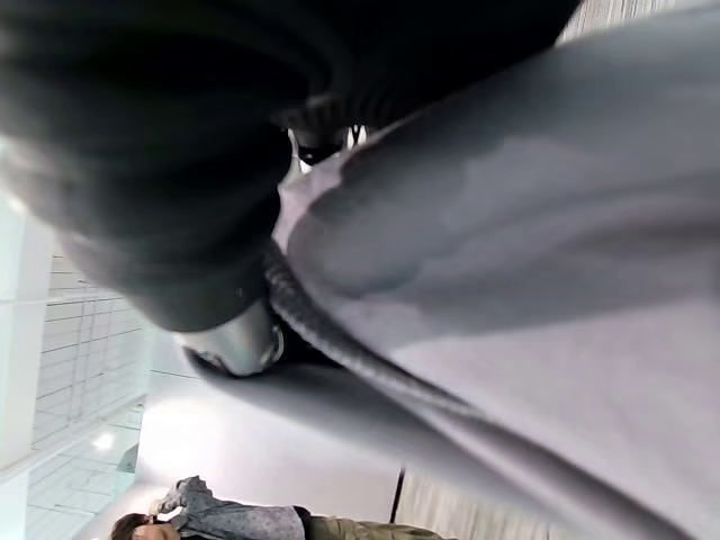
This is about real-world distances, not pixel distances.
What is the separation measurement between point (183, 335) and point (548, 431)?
0.09 meters

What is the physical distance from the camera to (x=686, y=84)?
6.5 centimetres

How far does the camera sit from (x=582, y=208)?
7.3 cm

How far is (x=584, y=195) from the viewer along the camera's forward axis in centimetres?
7.2

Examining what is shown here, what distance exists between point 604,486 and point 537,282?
0.146ft

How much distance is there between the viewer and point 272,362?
103 mm

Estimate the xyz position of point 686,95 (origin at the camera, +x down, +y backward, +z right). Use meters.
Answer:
(-0.037, -0.065, 0.065)

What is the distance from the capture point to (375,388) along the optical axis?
0.307 ft

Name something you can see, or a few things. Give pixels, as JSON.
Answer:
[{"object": "grey garment", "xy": [540, 281]}]

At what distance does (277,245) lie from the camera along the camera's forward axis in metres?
0.09

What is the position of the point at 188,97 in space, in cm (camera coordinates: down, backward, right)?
(-2.5, -4.5, -1.9)

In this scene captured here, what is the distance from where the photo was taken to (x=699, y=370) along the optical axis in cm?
6.4

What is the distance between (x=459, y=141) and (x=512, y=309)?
0.04 metres

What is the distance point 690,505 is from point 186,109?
0.353ft

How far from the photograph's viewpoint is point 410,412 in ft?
0.30
